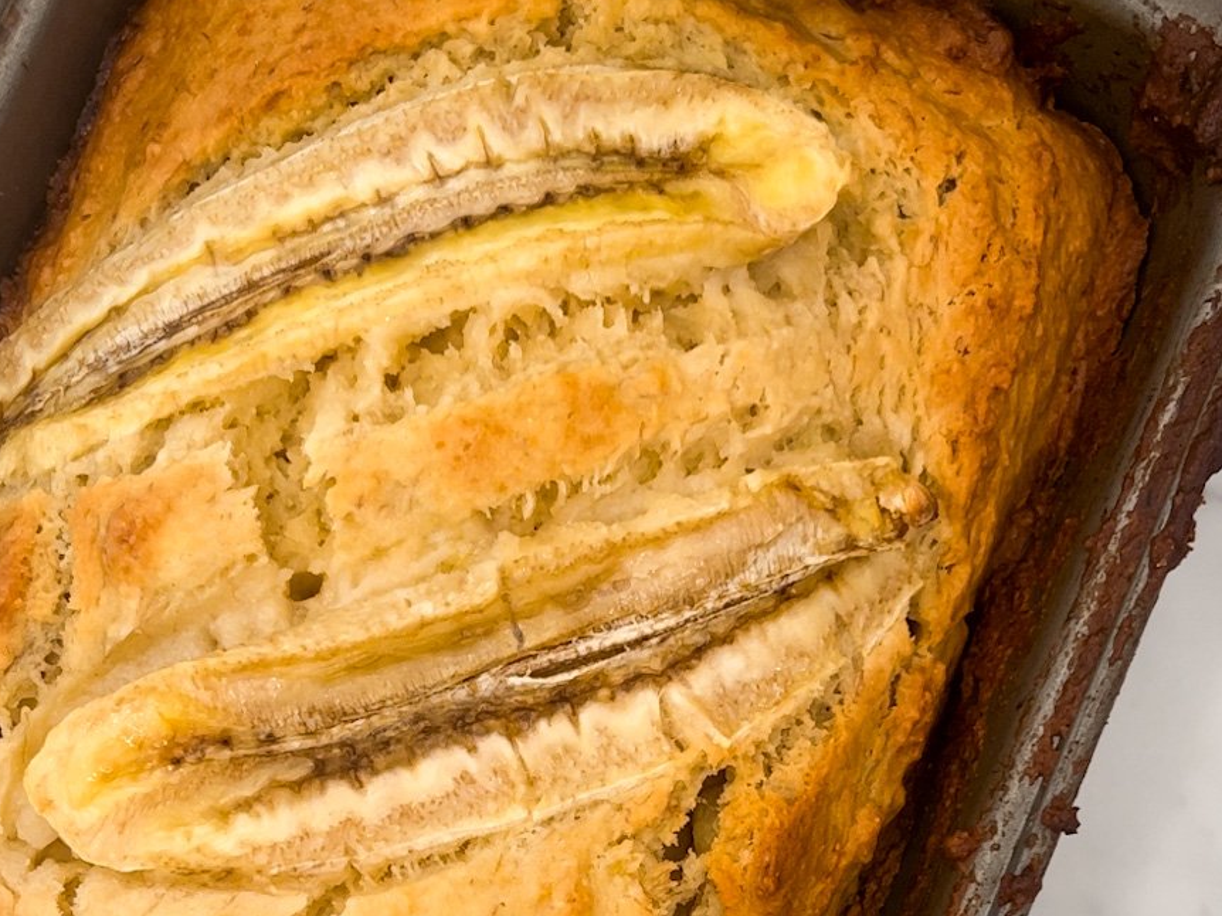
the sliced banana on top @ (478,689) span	10.3 cm
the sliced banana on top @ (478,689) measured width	2.7 cm
